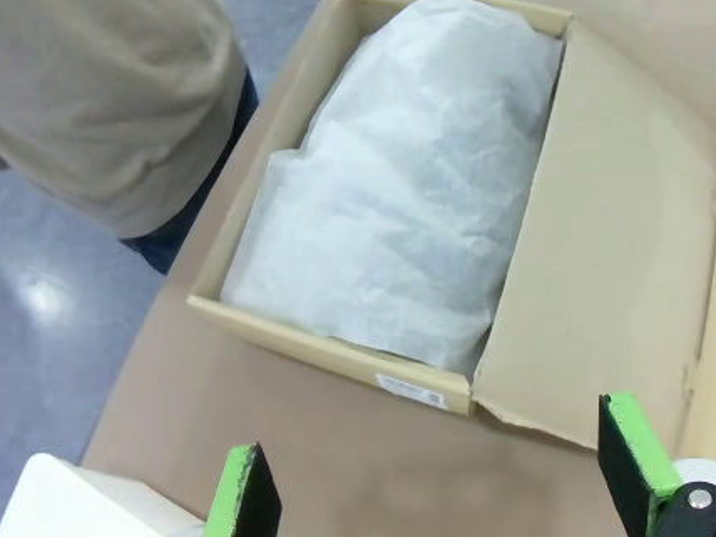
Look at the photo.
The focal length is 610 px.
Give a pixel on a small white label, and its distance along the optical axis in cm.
(x=410, y=388), 40.8 centimeters
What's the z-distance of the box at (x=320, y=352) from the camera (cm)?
40.8
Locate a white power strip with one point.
Can't see any white power strip.
